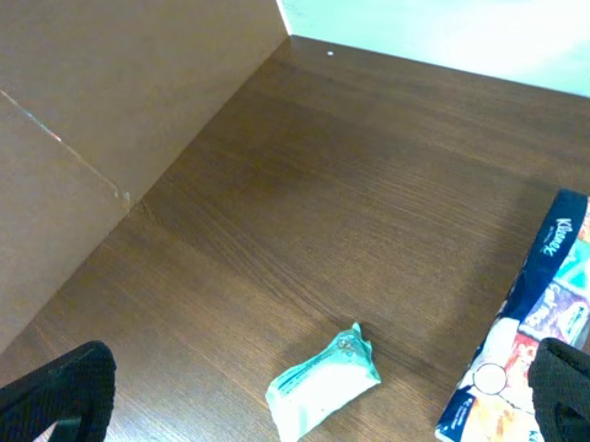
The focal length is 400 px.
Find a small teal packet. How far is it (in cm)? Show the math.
Position in the image: (321, 384)
Endpoints: (273, 417), (371, 350)
Size in pixels = √((371 - 273)² + (417 - 350)²) = 119 px
Physical size ≈ 11.1 cm
Depth = focal length × physical size / size in pixels = 400 × 11.1 / 119 = 37.3 cm
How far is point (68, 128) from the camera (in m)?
0.481
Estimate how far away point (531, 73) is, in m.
0.534
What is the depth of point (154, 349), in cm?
47.6
